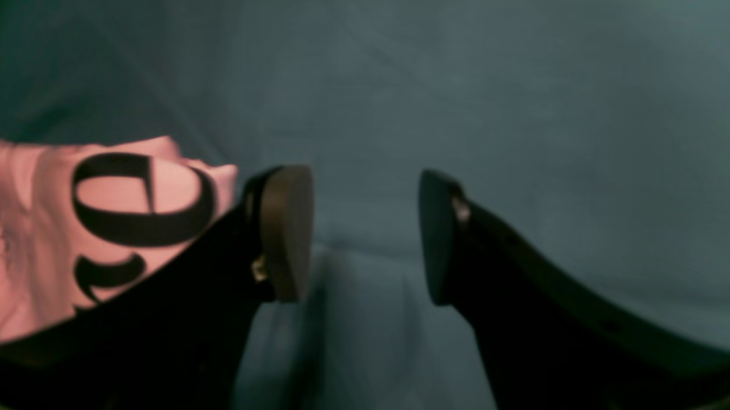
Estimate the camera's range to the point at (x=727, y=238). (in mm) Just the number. 142
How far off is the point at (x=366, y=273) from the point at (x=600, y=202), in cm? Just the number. 12.3
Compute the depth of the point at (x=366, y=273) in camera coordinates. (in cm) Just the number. 17.8
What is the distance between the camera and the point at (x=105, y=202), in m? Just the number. 0.137
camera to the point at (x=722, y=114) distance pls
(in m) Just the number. 0.149
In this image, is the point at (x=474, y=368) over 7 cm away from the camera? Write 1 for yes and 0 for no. 1
